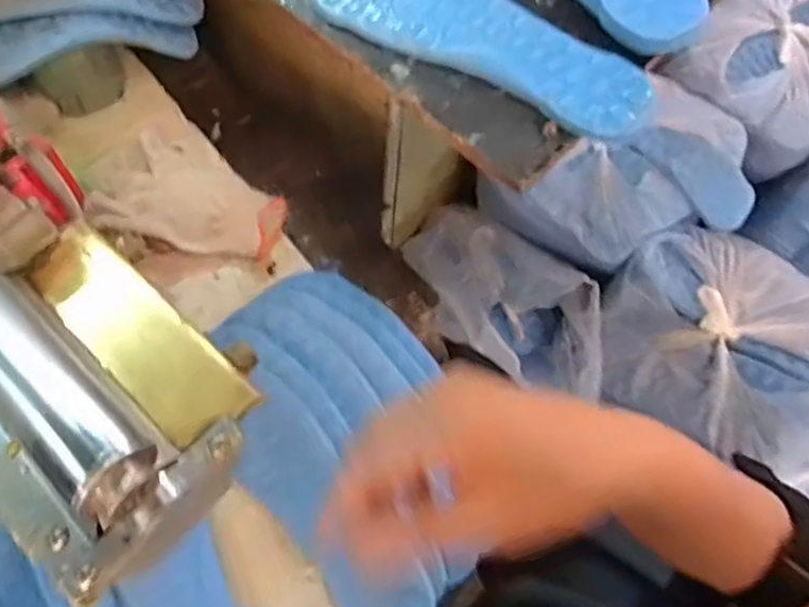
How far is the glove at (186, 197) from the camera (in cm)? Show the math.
Endpoints: (94, 166), (287, 219)
Real size ≈ 18.5 cm
Size in the image = sqrt((287 - 94)^2 + (219 - 166)^2) = 200 px
Focal length ≈ 660 px
Depth = focal length * real size / size in the image = 660 * 18.5 / 200 = 61.0 cm
